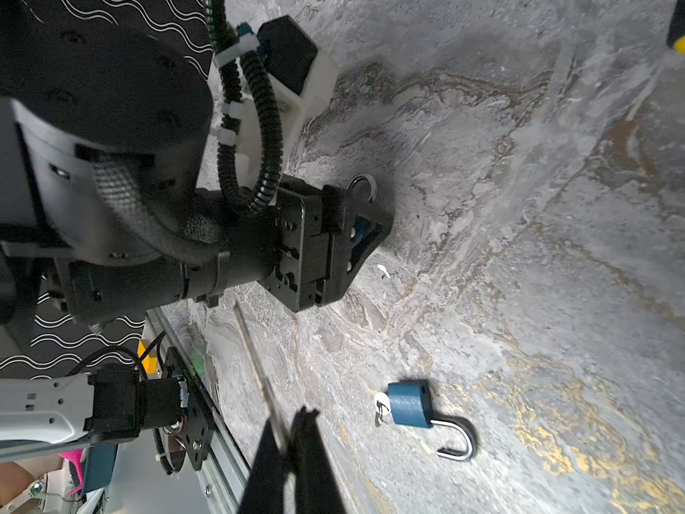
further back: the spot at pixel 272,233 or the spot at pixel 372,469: the spot at pixel 372,469
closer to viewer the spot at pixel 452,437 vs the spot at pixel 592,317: the spot at pixel 592,317
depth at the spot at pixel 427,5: 0.258 m
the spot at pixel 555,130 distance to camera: 0.193 m
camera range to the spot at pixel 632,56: 0.176 m
